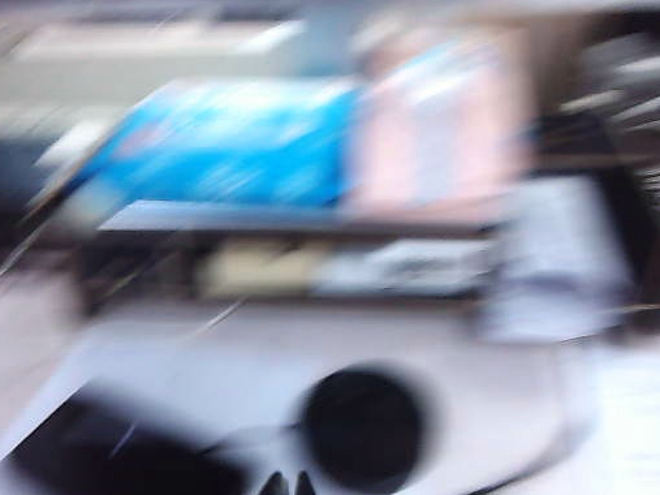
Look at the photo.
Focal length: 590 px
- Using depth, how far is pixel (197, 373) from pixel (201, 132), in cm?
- ~19.2 cm
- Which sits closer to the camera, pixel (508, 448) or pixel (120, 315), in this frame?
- pixel (508, 448)
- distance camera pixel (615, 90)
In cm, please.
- ~57.2 cm
